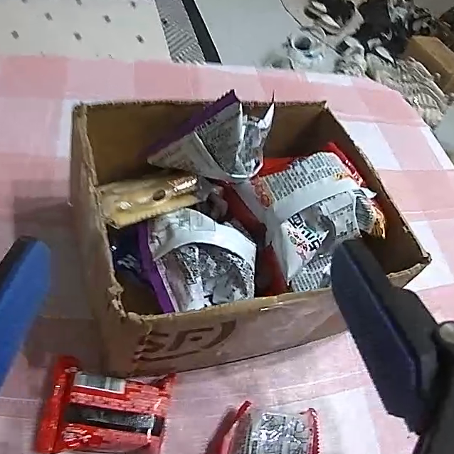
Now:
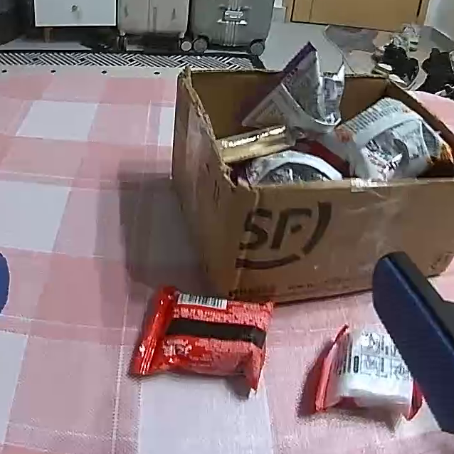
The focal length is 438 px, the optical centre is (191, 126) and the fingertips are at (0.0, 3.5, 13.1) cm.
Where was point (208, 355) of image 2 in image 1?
[106, 443]
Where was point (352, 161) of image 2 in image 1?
[270, 231]
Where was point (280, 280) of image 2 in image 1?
[180, 363]
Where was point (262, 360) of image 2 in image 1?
[161, 442]
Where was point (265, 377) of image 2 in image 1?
[165, 451]
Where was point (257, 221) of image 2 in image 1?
[152, 338]
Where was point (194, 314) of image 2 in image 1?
[91, 400]
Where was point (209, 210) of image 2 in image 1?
[101, 305]
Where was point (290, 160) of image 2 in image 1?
[197, 237]
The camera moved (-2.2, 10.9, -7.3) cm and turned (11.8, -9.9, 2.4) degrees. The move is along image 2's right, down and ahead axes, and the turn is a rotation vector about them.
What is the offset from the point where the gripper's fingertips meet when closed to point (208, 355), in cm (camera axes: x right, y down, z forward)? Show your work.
Same point in image 1: (106, 443)
Lens distortion: too large to triangulate
Estimated depth ~ 27.3 cm
Right of the camera ~ 1.1 cm
Down from the camera ~ 15.9 cm
From the fingertips = (right, down, depth) - fingertips = (1.1, 15.9, 27.3) - (0.0, 3.5, 13.1) = (1.1, 12.4, 14.2) cm
Between the fingers? no
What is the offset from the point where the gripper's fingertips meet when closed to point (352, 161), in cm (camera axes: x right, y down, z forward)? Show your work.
Same point in image 1: (270, 231)
Lens distortion: small
Corrected for the turn = (270, 231) rotated by (-11.8, 9.9, -2.4) degrees = (368, 336)
Disparity in y = 336 - 161 = 175 px
Pixels from centre = 336 - 126 = 210 px
Depth = (focal length * move down - pixels from centre * move ahead) / disparity = (438 * 10.9 - 210 * (-7.3)) / 175 = (4774.2 - (-1533)) / 175 = 6307.2 / 175 = 36.0 cm
Right of the camera ~ 13.9 cm
Down from the camera ~ 3.1 cm
From the fingertips = (right, down, depth) - fingertips = (13.9, 3.1, 36.0) - (0.0, 3.5, 13.1) = (13.9, -0.4, 22.9) cm
Between the fingers? no
